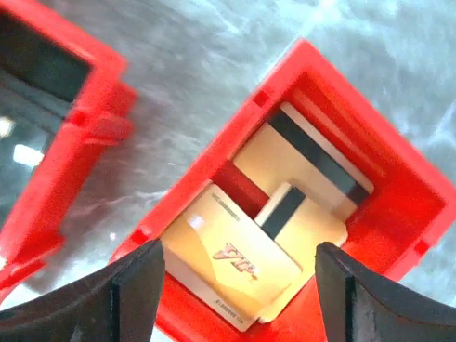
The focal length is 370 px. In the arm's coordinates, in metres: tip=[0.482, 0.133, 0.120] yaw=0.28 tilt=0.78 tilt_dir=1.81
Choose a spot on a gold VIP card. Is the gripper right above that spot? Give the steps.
Gold VIP card: pixel (215, 247)
Spot straight below the gripper: (242, 213)
Offset right in the image: about -0.017 m
Offset up in the image: about -0.023 m
Image right, in the arm's axes = (cos(yaw), sin(yaw)) = (cos(0.28), sin(0.28)) = (0.961, 0.276)
Image up, in the arm's axes = (-sin(yaw), cos(yaw)) = (-0.276, 0.961)
Move = offset right * image right + offset up * image up = -0.017 * (0.961, 0.276) + (-0.023) * (-0.276, 0.961) = (-0.010, -0.027) m
New position = tip + move = (0.482, 0.133) + (-0.010, -0.027) = (0.472, 0.106) m
Length of the move = sqrt((-0.010)^2 + (-0.027)^2) = 0.029 m
Lined up (within 0.02 m)? 0.029 >= 0.02, so no
